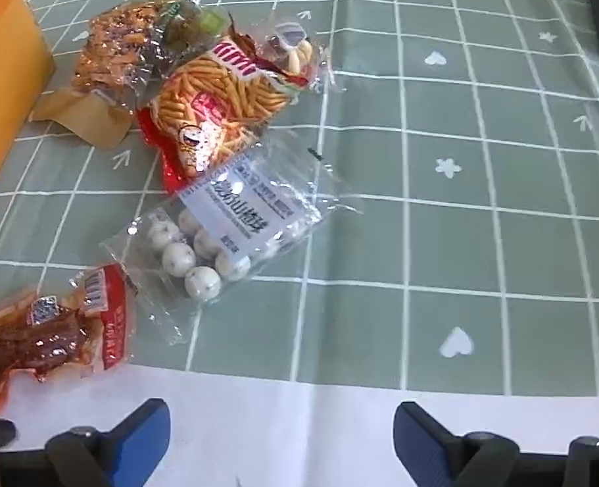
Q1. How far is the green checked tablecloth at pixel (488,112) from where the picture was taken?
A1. Roughly 0.277 metres.

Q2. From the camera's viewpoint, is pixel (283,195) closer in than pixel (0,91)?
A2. Yep

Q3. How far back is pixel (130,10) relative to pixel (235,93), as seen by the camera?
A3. It's 0.052 metres farther away.

